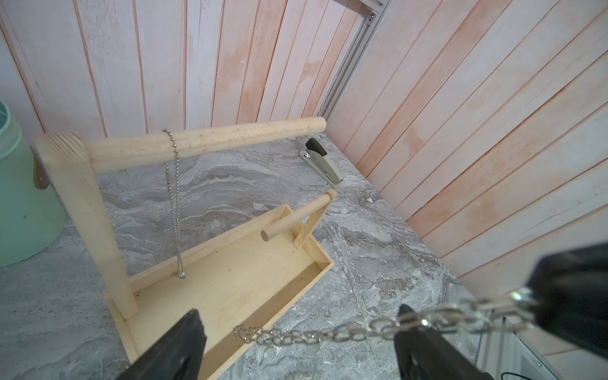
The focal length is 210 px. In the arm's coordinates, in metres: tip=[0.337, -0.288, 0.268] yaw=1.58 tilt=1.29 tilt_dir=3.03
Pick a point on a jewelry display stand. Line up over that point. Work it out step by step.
Jewelry display stand: pixel (237, 285)
Going straight down, the gripper lands: below the image
Offset right in the image: about -0.003 m
Offset up in the image: about 0.116 m
Image right, in the arm's axes = (cos(yaw), sin(yaw)) = (cos(1.58), sin(1.58)) = (-0.009, 1.000)
Image up, in the arm's axes = (-sin(yaw), cos(yaw)) = (-1.000, -0.009)
Move = offset right * image right + offset up * image up = -0.003 * (-0.009, 1.000) + 0.116 * (-1.000, -0.009) = (-0.116, -0.004) m
Target = tip + move = (0.337, -0.288) + (-0.116, -0.004) = (0.221, -0.292) m
Length of the move = sqrt((-0.116)^2 + (-0.004)^2) = 0.116 m
Lined up to begin with (within 0.02 m)? 0.116 >= 0.02, so no
